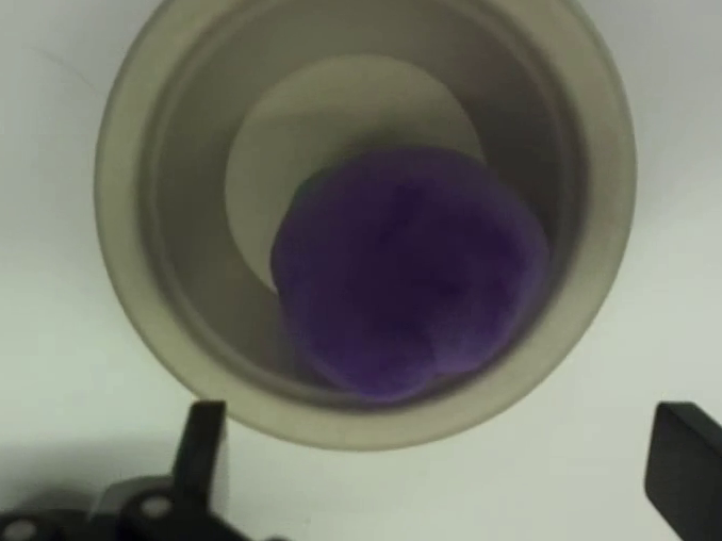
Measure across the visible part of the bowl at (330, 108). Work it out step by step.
Physical size: about 15.6 cm
Opposite edges: (96, 198), (633, 198)
Size in pixels = 633 - 96 = 537 px
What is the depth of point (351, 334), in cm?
19.1
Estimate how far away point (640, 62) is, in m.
0.245
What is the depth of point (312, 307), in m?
0.196
